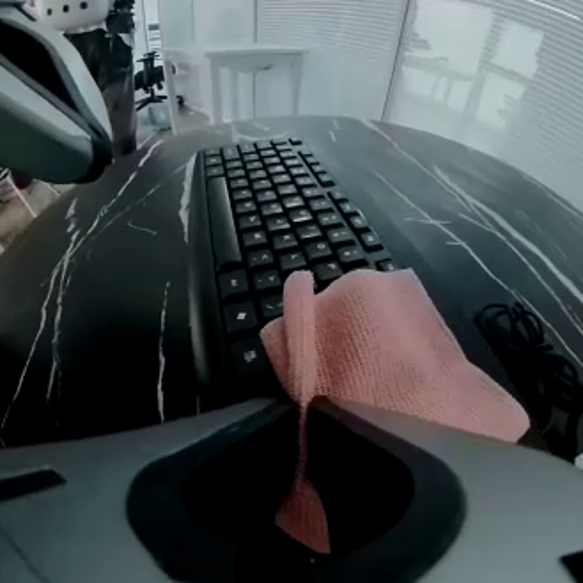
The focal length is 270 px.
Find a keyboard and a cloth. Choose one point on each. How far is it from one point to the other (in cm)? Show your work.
Keyboard: pixel (272, 213), depth ≈ 20.0 cm
Cloth: pixel (371, 341), depth ≈ 12.8 cm
Offset in the image plane ≈ 9.7 cm
Depth offset = 20.0 − 12.8 = 7.2 cm
Straight-line distance = √(offset in the image plane² + depth offset²) = √(9.7² + 7.2²) = 12.1 cm
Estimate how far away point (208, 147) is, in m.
0.322
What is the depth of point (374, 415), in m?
0.086
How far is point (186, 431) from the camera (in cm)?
6.8
